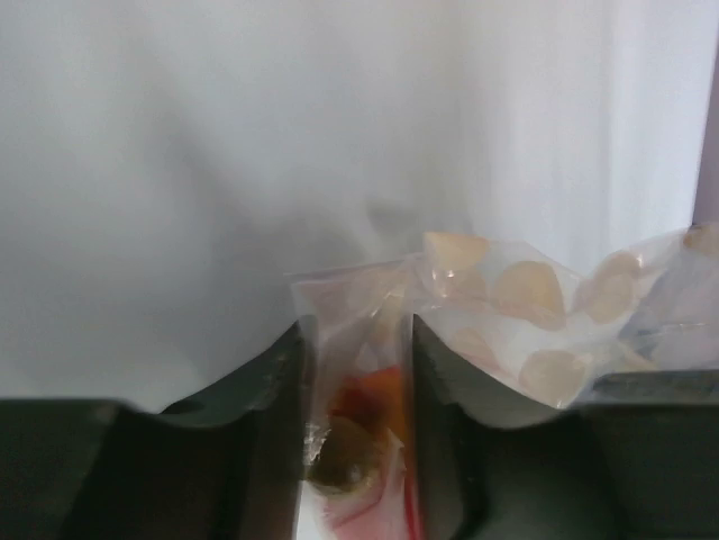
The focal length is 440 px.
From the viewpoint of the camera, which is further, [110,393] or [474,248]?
[474,248]

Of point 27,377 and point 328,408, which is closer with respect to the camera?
point 27,377

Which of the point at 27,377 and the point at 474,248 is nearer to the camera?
the point at 27,377

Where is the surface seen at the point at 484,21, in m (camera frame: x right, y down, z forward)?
(0.053, -0.106, 0.188)

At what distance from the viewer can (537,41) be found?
8.60 inches

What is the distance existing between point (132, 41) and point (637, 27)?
337 millimetres

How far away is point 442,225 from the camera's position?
19.5 centimetres

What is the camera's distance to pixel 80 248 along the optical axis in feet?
0.340

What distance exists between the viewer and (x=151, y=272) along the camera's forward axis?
116mm

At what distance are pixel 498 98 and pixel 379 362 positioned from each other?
140 mm

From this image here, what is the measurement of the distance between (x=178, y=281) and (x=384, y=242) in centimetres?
8.0

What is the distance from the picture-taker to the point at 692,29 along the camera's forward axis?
0.388 metres

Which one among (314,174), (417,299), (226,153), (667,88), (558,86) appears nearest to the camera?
(226,153)

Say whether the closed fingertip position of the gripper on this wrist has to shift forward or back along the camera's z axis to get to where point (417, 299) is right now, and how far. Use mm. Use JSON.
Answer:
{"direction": "forward", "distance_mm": 24}

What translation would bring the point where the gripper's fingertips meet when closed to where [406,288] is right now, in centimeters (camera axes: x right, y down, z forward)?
(1.9, -1.0, 2.2)

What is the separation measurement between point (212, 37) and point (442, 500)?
0.401 ft

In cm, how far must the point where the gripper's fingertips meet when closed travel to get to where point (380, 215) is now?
4.4

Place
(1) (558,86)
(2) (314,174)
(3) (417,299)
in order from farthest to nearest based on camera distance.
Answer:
(1) (558,86), (3) (417,299), (2) (314,174)

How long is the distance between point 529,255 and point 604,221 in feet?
0.399

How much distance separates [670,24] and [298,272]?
1.266ft

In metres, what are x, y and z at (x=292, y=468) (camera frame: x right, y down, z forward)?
(-0.016, 0.046, 0.101)

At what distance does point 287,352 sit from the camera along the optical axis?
106mm

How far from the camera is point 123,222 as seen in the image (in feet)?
0.356

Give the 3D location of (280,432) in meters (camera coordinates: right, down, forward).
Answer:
(-0.016, 0.033, 0.087)

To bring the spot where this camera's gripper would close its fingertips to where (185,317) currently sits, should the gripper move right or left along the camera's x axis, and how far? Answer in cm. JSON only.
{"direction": "left", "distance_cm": 4.8}

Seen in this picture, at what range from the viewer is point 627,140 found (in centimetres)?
32.8

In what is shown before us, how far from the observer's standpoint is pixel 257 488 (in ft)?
0.226
